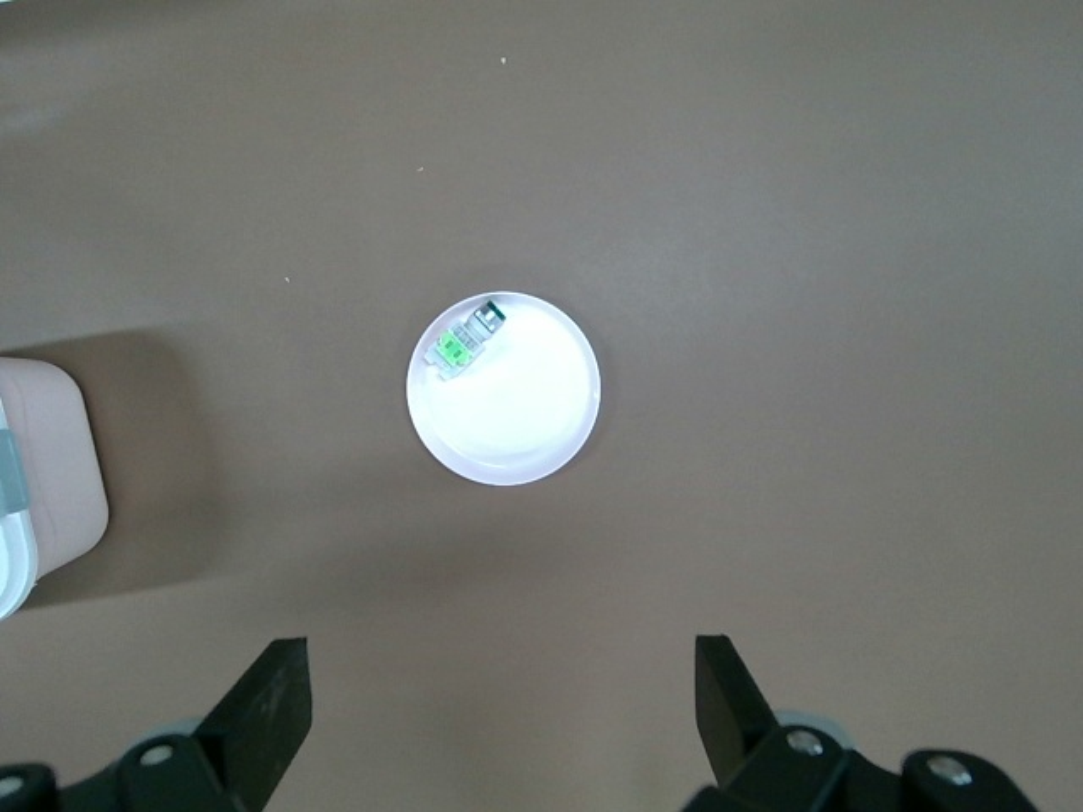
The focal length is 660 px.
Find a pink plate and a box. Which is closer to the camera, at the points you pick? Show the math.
Pink plate: pixel (516, 425), depth ~ 64.3 cm
Box: pixel (43, 482), depth ~ 54.5 cm
Comparison: 54.5 < 64.3
Closer: box
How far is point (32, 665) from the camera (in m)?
0.668
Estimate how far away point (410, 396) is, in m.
0.625
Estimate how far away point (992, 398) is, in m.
0.638
